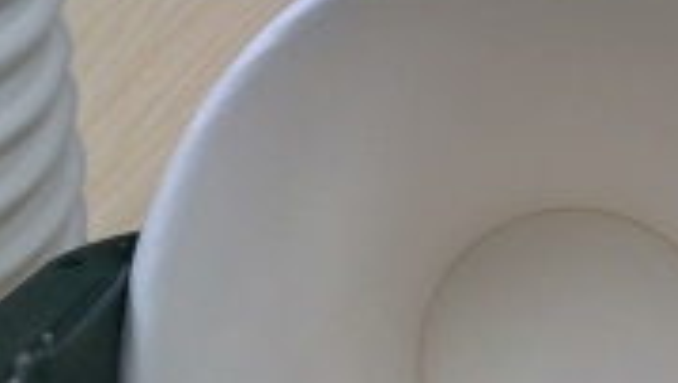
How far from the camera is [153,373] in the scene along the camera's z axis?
80 millimetres

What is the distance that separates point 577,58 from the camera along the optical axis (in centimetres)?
8.3

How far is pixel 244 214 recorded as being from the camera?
8.4cm

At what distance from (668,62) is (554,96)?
0.013 metres

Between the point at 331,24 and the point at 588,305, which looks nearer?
the point at 331,24

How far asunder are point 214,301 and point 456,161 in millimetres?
31

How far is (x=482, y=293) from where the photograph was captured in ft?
0.345

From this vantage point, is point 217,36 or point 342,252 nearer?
point 342,252

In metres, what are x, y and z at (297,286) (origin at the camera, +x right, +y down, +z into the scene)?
(-0.004, 0.011, 0.092)

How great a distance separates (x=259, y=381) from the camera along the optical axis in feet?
0.296

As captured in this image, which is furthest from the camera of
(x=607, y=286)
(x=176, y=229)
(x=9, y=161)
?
(x=9, y=161)

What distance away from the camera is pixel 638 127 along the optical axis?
87 millimetres

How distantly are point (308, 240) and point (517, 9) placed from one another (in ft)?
0.108

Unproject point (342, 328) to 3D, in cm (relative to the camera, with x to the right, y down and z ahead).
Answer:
(0.1, 1.6, 9.8)

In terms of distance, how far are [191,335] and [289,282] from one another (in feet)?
0.043

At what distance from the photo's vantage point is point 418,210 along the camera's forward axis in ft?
0.318

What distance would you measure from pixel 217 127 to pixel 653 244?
0.054 metres

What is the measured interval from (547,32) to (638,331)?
0.136 ft

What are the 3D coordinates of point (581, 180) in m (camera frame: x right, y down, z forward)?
(0.029, -0.001, 0.096)

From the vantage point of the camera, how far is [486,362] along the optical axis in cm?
10.6

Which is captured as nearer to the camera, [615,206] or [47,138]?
[615,206]

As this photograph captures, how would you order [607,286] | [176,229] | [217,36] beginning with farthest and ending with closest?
[217,36]
[607,286]
[176,229]

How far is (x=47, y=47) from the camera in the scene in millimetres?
148
